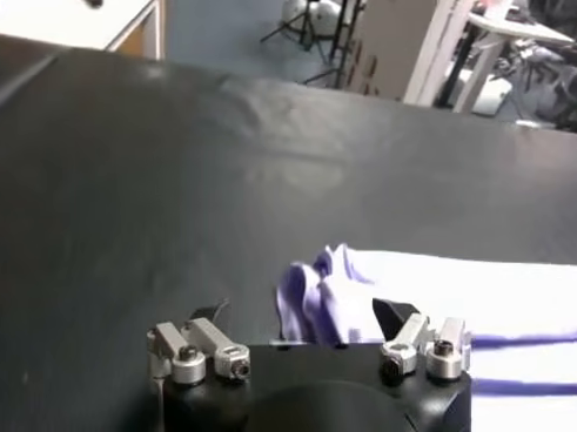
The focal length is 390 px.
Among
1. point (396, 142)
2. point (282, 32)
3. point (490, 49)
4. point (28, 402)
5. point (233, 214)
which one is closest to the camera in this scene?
point (28, 402)

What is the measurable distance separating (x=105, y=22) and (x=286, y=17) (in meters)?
3.297

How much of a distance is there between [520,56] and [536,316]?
217.2 cm

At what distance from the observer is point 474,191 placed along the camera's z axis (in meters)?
0.433

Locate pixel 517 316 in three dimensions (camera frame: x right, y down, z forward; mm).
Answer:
(170, 74, 283)

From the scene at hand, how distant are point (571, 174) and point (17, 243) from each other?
62.9 cm

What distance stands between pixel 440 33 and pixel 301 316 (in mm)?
1192

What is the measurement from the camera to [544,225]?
410 millimetres

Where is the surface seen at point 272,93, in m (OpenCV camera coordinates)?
(-0.022, -0.165, 0.522)

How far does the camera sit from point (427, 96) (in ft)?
4.295

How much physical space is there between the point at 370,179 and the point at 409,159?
0.081 meters

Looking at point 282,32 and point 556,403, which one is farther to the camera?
point 282,32

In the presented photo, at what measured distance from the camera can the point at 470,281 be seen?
1.015 ft

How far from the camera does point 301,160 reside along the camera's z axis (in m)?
0.414

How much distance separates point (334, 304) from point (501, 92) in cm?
298.0

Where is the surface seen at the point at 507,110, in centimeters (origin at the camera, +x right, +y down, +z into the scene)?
(168.4, -80.9, 295.6)

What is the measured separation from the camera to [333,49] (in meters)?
3.106

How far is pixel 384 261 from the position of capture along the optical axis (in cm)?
30.5

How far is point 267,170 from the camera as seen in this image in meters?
0.387

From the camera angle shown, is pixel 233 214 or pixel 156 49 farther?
pixel 156 49

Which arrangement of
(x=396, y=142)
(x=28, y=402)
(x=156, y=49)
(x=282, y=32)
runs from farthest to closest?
(x=282, y=32) → (x=156, y=49) → (x=396, y=142) → (x=28, y=402)

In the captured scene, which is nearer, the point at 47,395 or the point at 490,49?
the point at 47,395

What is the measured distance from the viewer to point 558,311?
29.3 centimetres
